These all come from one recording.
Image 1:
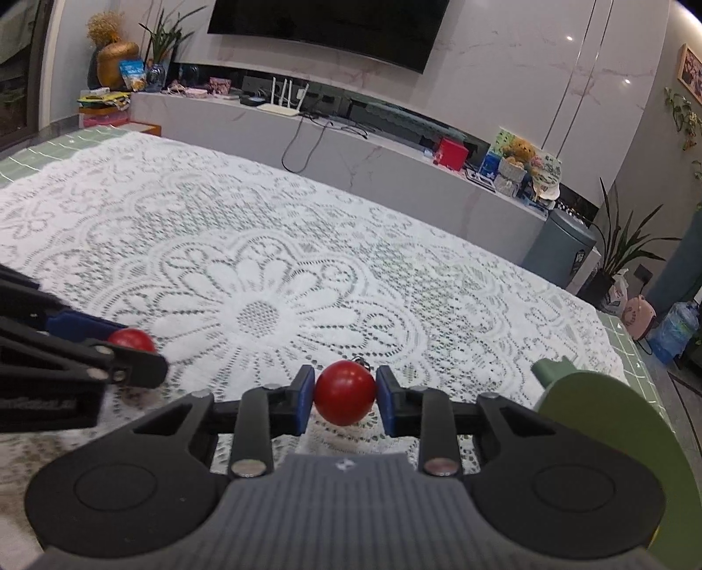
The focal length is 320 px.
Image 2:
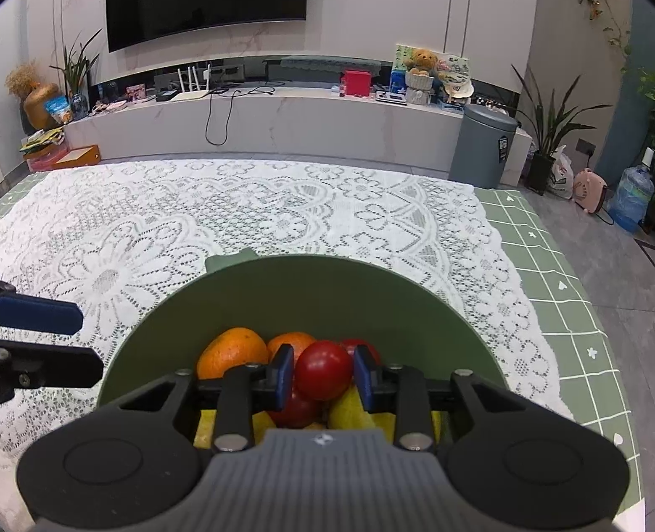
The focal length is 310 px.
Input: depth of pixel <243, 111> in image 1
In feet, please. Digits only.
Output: 4.5
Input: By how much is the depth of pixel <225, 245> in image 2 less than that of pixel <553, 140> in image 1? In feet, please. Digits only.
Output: 3.3
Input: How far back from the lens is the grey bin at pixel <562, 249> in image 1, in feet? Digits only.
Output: 3.8
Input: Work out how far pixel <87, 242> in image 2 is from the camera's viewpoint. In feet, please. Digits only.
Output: 1.1
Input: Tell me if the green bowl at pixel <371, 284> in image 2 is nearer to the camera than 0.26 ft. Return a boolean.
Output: False
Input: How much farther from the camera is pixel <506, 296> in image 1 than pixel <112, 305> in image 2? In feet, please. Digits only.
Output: 0.4
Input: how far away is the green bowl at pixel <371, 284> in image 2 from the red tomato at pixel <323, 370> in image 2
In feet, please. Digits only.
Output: 0.2
